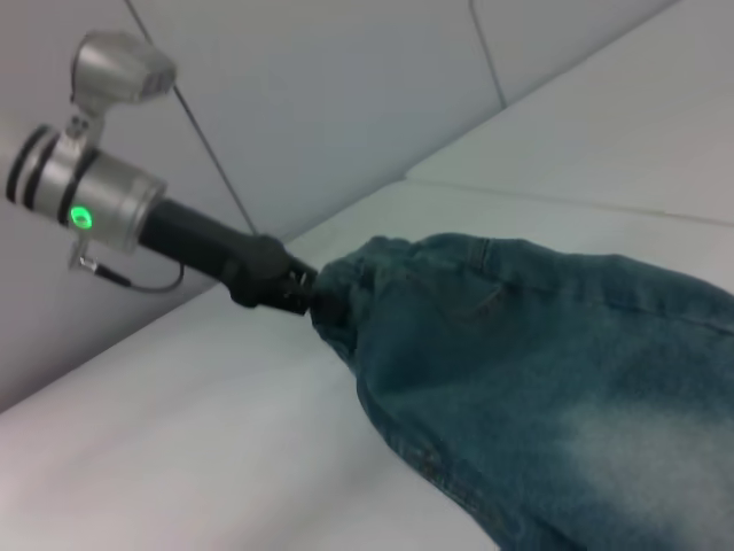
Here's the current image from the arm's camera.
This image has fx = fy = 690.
Do you think the surface at (526, 513) or the surface at (601, 69) is closer to the camera?
The surface at (526, 513)
Of the surface at (393, 116) and the surface at (701, 331), which sits deeper in the scene?
The surface at (393, 116)
quick q: the surface at (198, 482) farther from cam than the surface at (651, 61)? Yes or no?
No
Please determine how far apart the surface at (198, 482) and the surface at (651, 61) are.
~0.748 m
Please estimate how far the surface at (526, 513) lies from the surface at (497, 529).
~0.017 m
The surface at (497, 529) — depth?
~0.336 m
Distance, the surface at (601, 69) to the surface at (393, 116)?
~0.298 m
